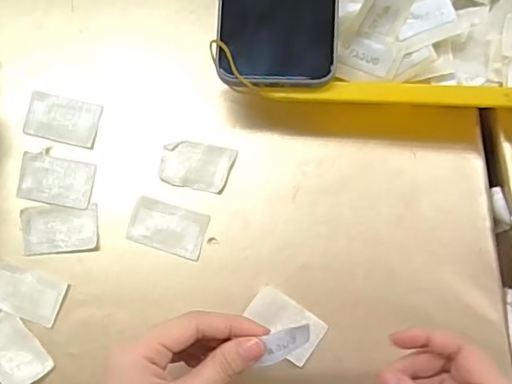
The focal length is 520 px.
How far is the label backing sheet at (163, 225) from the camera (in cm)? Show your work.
Opposite edges: (130, 217), (204, 239)
Real span ≈ 5.6 cm
Span in pixels = √((204 - 130)² + (239 - 217)²) = 77 px
Depth = focal length · real span / span in pixels = 520 · 5.6 / 77 = 37.8 cm
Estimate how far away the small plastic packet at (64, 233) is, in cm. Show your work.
Opposite edges: (21, 231), (98, 226)
Real span ≈ 5.6 cm
Span in pixels = √((98 - 21)² + (231 - 226)²) = 77 px
Depth = focal length · real span / span in pixels = 520 · 5.6 / 77 = 37.8 cm
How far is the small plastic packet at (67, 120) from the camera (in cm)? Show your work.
Opposite edges: (26, 112), (98, 128)
Real span ≈ 5.5 cm
Span in pixels = √((98 - 26)² + (128 - 112)²) = 74 px
Depth = focal length · real span / span in pixels = 520 · 5.5 / 74 = 38.6 cm
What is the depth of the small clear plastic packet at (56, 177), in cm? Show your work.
Opposite edges: (19, 173), (93, 187)
Real span ≈ 5.6 cm
Span in pixels = √((93 - 19)² + (187 - 173)²) = 75 px
Depth = focal length · real span / span in pixels = 520 · 5.6 / 75 = 38.8 cm
